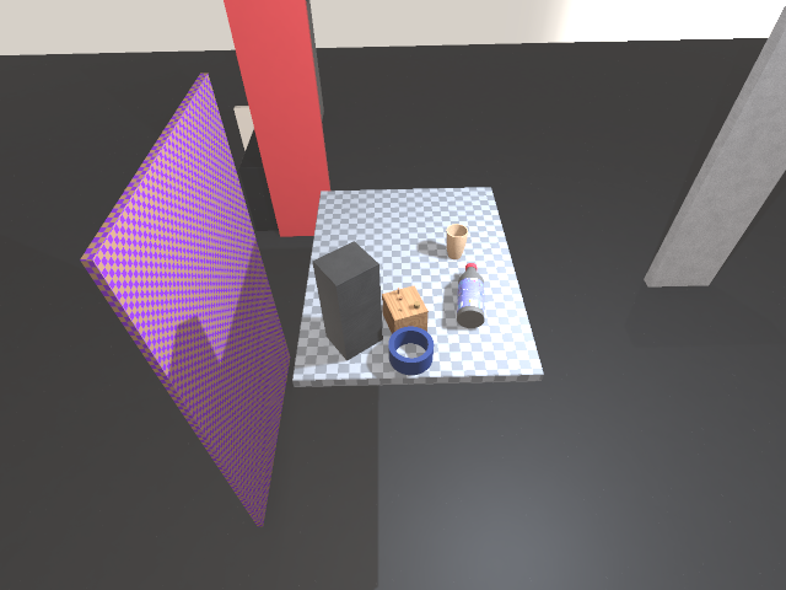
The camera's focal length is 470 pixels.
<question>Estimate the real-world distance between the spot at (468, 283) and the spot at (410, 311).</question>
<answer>17.4 cm</answer>
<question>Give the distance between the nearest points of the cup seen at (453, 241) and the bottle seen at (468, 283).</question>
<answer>5.6 cm</answer>
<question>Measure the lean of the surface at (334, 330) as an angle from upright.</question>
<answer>0 degrees</answer>
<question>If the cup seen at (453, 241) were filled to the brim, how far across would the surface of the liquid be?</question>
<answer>5.1 cm</answer>
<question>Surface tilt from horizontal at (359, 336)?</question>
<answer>90 degrees</answer>
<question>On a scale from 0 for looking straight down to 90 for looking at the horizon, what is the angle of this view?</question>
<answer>43 degrees</answer>
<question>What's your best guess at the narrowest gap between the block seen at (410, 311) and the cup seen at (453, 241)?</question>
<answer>19.3 cm</answer>
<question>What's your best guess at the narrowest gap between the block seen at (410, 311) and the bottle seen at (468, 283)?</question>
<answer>7.0 cm</answer>
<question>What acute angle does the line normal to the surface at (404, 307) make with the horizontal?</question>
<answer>89 degrees</answer>
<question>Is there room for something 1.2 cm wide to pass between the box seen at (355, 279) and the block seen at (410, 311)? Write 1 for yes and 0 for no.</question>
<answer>1</answer>
